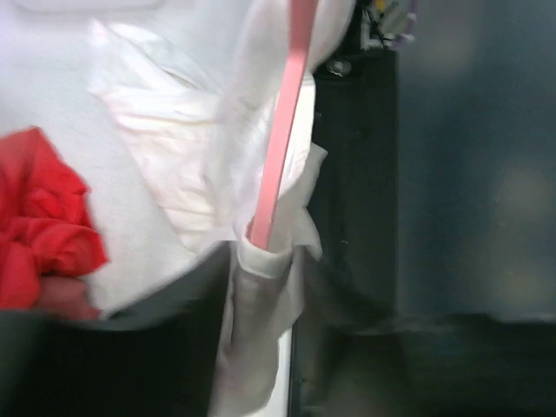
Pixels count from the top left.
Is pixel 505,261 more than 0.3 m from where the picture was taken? yes
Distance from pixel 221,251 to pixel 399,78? roughly 0.470 m
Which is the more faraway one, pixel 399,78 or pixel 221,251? pixel 399,78
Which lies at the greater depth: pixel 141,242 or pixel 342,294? pixel 141,242
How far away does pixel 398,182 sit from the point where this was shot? roughly 0.471 m
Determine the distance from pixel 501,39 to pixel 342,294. roughly 0.601 m
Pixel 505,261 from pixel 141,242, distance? roughly 0.489 m
